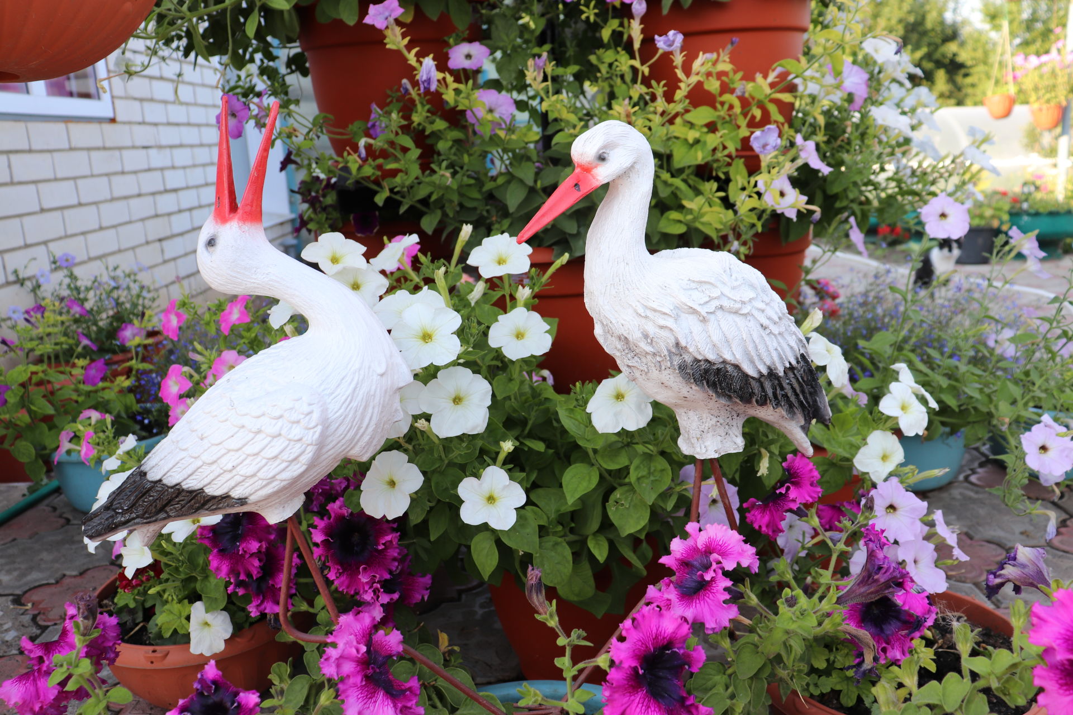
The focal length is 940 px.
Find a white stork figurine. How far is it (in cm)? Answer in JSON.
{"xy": [266, 389], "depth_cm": 67.1}
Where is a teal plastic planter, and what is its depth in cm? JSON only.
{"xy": [86, 476], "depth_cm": 141.2}
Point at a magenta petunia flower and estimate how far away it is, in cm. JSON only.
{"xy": [355, 549], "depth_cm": 84.1}
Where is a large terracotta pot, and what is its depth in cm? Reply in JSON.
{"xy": [362, 65], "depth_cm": 115.4}
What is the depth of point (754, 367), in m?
0.738
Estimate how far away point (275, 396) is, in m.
0.664
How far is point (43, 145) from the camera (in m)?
1.841
